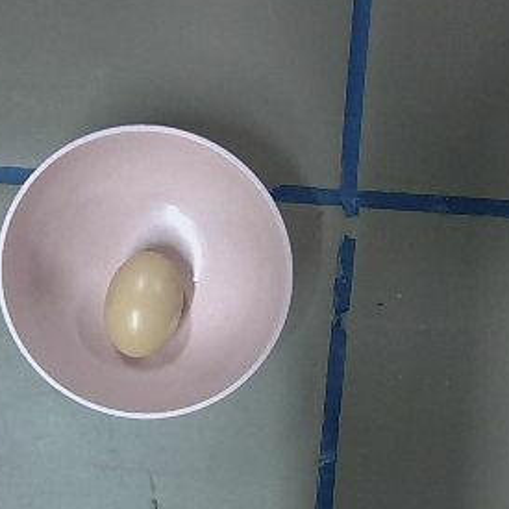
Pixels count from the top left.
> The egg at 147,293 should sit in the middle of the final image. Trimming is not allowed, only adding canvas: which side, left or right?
left
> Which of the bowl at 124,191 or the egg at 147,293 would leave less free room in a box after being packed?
the bowl
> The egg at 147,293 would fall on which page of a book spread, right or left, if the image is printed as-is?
left
